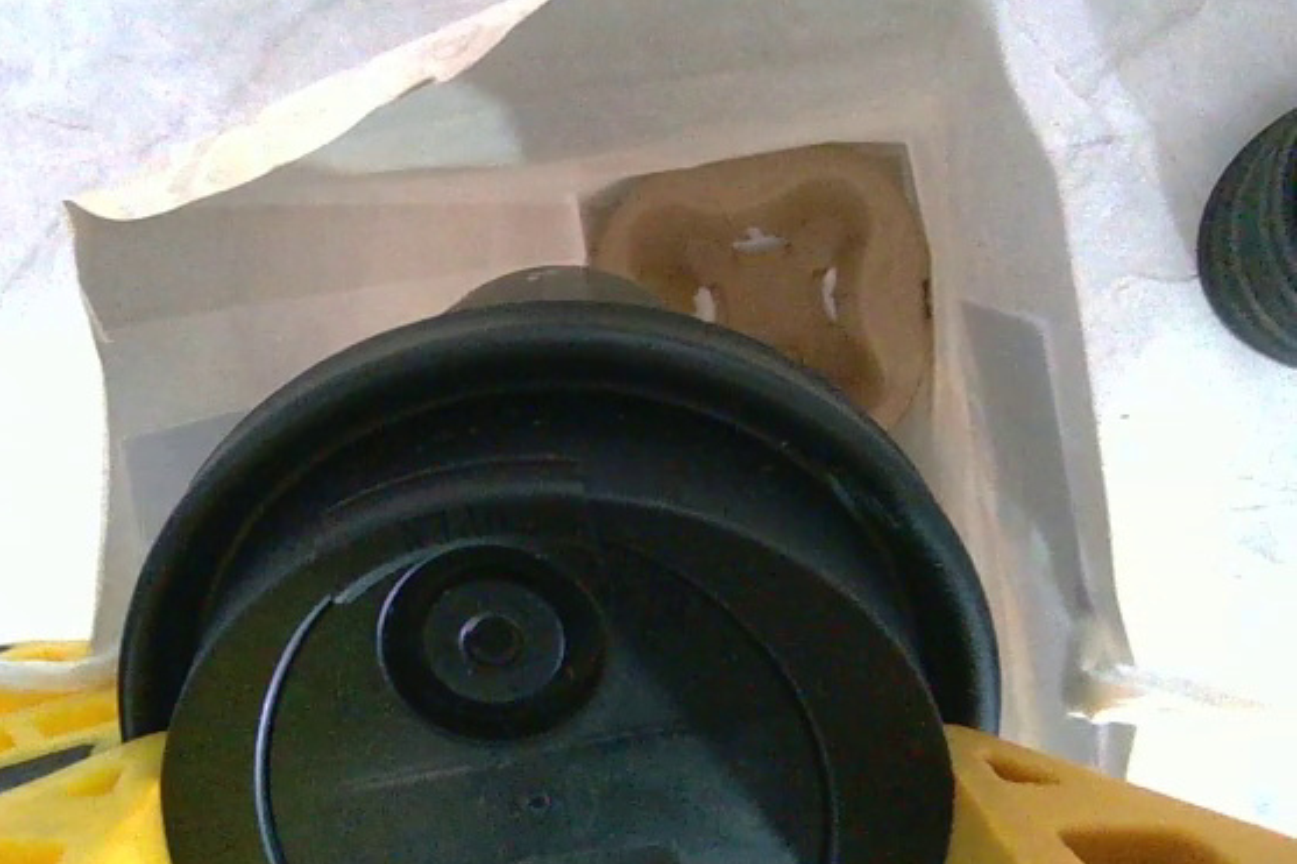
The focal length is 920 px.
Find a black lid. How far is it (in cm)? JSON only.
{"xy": [555, 641], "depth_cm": 7.7}
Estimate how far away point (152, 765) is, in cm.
8.4
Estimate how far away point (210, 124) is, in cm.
41.3
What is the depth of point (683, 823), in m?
0.079
